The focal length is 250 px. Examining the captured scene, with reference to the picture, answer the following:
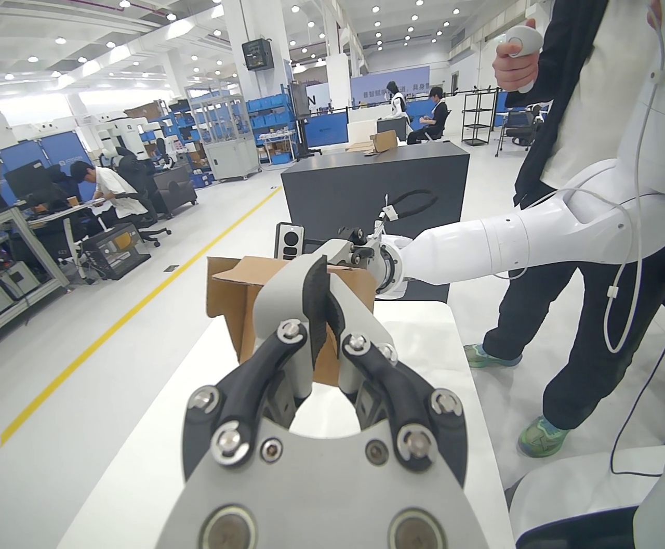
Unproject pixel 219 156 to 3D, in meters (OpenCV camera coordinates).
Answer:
(-2.263, -2.615, 5.284)

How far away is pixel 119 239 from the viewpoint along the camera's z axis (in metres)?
2.47

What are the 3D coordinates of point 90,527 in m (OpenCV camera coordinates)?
(-0.341, 0.365, 0.307)

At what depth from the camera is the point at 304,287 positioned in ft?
0.34

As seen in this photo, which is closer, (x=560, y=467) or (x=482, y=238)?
(x=482, y=238)

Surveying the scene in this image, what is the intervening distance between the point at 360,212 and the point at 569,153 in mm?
687

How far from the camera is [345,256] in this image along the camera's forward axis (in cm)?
21.9

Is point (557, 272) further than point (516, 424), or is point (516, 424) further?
point (516, 424)

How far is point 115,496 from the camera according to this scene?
1.126 ft

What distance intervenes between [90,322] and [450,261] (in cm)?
254.6

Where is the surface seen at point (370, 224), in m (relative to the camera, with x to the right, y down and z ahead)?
(0.203, -0.229, 1.079)

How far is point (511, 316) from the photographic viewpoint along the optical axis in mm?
920

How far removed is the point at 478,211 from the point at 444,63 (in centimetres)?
526.2

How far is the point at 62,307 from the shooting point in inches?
82.92

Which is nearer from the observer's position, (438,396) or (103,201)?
(438,396)

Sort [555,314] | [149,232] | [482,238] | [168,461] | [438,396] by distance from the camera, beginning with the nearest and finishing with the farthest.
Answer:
[438,396] → [482,238] → [168,461] → [555,314] → [149,232]

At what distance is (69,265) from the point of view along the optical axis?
2.49 metres

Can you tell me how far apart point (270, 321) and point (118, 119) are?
4.92m

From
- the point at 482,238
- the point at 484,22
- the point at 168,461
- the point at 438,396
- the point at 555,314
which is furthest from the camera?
the point at 484,22

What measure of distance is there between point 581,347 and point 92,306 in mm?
3091

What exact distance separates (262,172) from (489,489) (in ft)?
21.42

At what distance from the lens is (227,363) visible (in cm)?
53.5

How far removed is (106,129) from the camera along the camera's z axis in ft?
10.49
